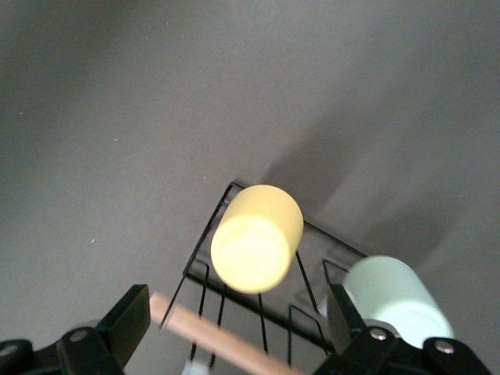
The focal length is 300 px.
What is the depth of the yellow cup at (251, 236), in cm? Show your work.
Real size ~ 5.7 cm
Endpoints: (221, 222), (293, 255)
Size in pixels = sqrt((293 - 221)**2 + (255 - 222)**2) = 79 px
Distance = focal length * real size / size in pixels = 300 * 5.7 / 79 = 21.6 cm
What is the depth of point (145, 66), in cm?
33.1
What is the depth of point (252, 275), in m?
0.210
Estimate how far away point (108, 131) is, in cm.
34.4
